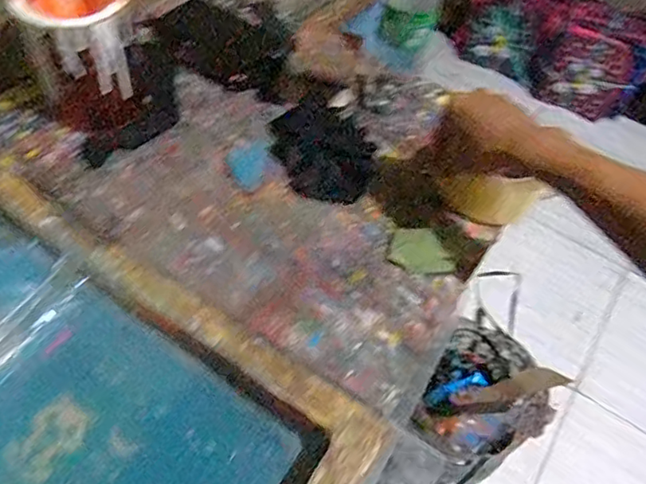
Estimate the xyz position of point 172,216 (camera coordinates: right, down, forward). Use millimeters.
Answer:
(-149, -26, 543)

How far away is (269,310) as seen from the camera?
0.497 m

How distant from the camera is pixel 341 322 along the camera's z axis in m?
0.496

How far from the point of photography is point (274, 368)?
0.424 metres

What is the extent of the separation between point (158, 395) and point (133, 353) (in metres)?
0.042

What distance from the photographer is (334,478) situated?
15.06 inches

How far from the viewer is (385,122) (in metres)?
0.661

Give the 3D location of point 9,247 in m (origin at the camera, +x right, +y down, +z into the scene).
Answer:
(-0.291, 0.005, 0.505)

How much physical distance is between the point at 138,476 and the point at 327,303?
20.9cm

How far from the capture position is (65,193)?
0.536m

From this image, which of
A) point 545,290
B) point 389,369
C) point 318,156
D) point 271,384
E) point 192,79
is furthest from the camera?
point 545,290

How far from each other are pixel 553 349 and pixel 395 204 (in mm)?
831

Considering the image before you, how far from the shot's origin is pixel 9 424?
411 millimetres

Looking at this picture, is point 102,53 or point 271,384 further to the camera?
point 102,53

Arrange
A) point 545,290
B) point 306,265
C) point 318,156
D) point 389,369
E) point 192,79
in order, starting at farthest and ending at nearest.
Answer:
point 545,290 > point 192,79 > point 318,156 > point 306,265 > point 389,369

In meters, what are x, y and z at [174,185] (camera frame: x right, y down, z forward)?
(-0.154, -0.059, 0.571)

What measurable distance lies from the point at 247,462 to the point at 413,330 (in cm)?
18.2

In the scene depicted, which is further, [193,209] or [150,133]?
[150,133]

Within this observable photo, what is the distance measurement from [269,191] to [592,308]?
0.923m

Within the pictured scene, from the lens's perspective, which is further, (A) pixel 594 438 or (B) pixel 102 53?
(A) pixel 594 438

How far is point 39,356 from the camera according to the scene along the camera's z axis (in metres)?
0.443

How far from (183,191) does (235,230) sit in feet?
0.242

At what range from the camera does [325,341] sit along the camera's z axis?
483 mm
